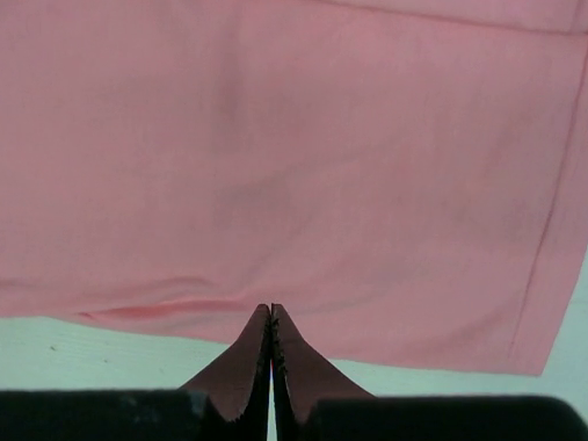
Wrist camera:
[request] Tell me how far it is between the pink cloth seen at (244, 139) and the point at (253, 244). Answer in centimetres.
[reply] 5 centimetres
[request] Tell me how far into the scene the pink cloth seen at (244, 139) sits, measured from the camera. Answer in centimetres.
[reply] 21 centimetres
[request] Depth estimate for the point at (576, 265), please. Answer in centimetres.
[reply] 23 centimetres
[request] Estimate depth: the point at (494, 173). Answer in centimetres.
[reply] 22 centimetres
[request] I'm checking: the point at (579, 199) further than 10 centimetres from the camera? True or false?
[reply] True
